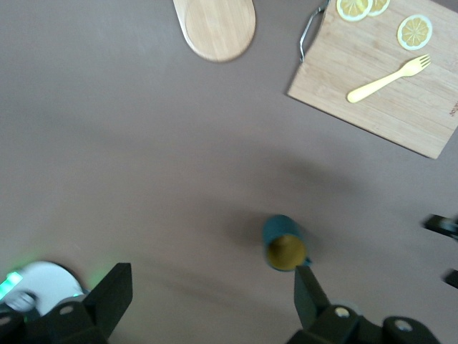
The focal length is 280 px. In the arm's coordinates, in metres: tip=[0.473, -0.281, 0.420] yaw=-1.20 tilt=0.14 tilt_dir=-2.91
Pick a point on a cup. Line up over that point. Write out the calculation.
Cup: pixel (285, 244)
Spot straight below the gripper: (230, 159)
Offset right in the image ≈ 0.113 m
Offset up in the image ≈ -0.178 m
Image right, in the arm's axes = (cos(yaw), sin(yaw)) = (cos(-1.20), sin(-1.20)) = (0.362, -0.932)
Image up, in the arm's axes = (-sin(yaw), cos(yaw)) = (0.932, 0.362)
Move = offset right · image right + offset up · image up = 0.113 · (0.362, -0.932) + (-0.178) · (0.932, 0.362) = (-0.125, -0.170) m
Target = tip + move = (0.473, -0.281) + (-0.125, -0.170) = (0.348, -0.451) m
Length of the move = √((-0.125)² + (-0.170)²) = 0.211 m
Lined up before the move (within 0.02 m)? 0.211 ≥ 0.02, so no
